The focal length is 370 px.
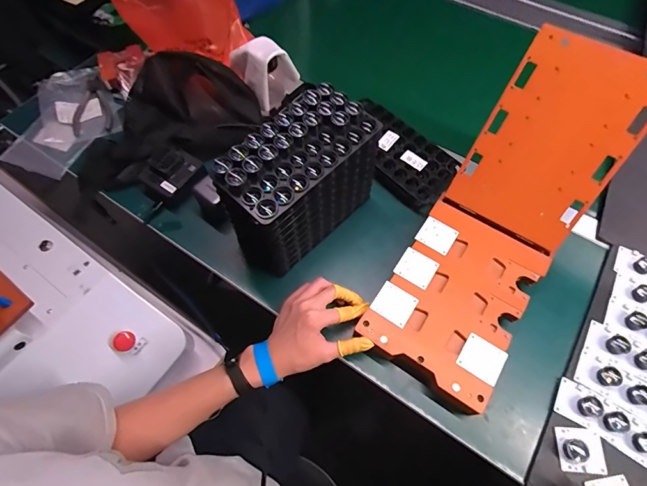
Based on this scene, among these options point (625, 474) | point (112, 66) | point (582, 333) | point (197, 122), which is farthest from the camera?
point (112, 66)

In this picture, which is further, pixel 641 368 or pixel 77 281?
pixel 77 281

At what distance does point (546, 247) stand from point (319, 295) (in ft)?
1.019

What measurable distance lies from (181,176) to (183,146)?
0.067m

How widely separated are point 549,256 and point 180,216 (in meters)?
0.523

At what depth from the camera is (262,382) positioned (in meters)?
0.460

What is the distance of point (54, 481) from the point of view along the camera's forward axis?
242 mm

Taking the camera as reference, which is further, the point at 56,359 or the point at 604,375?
the point at 56,359

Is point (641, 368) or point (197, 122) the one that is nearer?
point (641, 368)

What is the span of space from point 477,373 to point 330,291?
198mm

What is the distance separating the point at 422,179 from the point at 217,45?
0.391m

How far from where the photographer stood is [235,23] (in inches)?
25.01

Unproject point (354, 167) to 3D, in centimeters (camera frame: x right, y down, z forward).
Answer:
(3.9, -9.6, 47.3)

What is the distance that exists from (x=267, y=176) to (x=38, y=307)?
14.92 inches

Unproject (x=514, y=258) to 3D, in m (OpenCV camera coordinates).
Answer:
(0.257, 0.020, 0.500)

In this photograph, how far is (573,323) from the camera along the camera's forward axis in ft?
1.600

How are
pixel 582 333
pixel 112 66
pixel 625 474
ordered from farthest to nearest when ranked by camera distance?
pixel 112 66 → pixel 582 333 → pixel 625 474

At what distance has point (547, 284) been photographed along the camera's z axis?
1.682 ft

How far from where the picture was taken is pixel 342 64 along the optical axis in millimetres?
1113

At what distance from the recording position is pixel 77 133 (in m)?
0.625

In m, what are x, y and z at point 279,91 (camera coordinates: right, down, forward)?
(-0.075, -0.259, 0.637)

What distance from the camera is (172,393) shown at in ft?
1.487

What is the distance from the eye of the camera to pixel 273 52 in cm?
55.8
